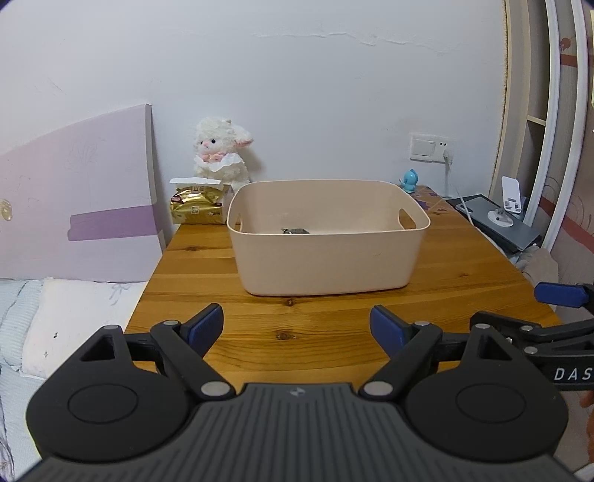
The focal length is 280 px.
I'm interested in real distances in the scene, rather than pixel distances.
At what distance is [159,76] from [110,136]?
22.2 centimetres

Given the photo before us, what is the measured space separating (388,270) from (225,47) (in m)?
0.684

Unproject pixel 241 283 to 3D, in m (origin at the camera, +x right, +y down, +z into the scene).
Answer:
(-0.091, 0.069, 0.444)

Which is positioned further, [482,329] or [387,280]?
[387,280]

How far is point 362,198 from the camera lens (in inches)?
20.95

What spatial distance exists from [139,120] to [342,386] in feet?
2.665

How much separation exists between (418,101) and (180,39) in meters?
0.718

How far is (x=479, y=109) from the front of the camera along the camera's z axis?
72.0 centimetres

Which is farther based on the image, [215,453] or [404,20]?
[404,20]

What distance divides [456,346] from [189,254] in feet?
1.671

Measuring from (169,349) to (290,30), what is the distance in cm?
78.7

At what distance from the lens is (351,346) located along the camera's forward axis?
1.098 feet

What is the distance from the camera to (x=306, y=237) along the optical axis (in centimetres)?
33.9

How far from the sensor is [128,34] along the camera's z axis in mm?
515

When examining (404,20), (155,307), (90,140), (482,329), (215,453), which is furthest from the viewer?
(90,140)

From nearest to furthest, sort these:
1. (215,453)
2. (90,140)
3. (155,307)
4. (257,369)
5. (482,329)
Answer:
1. (215,453)
2. (482,329)
3. (257,369)
4. (155,307)
5. (90,140)

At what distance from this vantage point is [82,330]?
625 mm

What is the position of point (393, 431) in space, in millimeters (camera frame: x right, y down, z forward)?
(20, 39, 44)

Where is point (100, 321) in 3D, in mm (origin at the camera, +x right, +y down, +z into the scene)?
(-594, 242, 658)

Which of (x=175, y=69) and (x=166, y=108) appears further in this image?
(x=166, y=108)

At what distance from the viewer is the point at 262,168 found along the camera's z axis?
2.616 ft

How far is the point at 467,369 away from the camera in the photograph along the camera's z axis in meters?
0.059

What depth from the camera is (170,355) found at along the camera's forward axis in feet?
0.239
